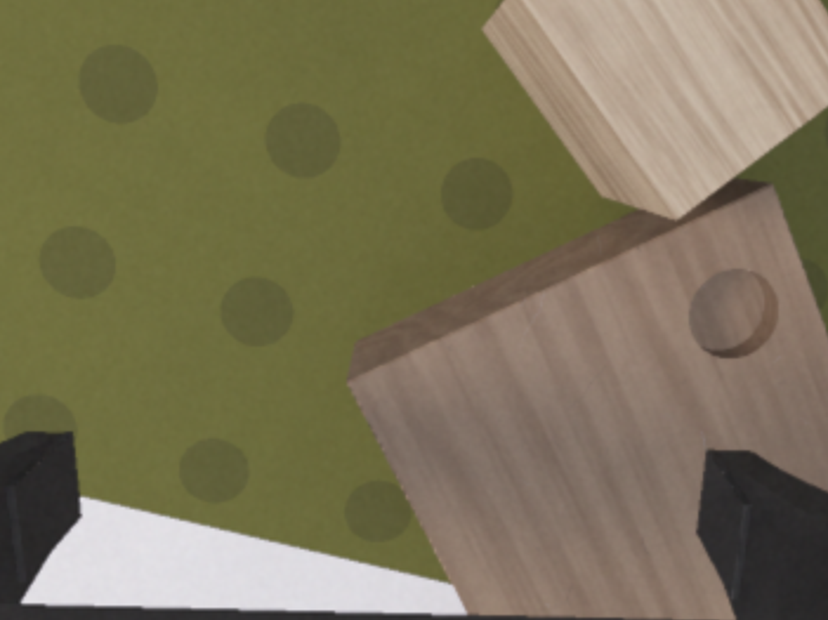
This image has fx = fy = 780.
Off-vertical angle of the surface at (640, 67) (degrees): 90°
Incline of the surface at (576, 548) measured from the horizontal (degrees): 0°
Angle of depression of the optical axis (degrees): 77°
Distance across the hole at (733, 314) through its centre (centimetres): 2 cm
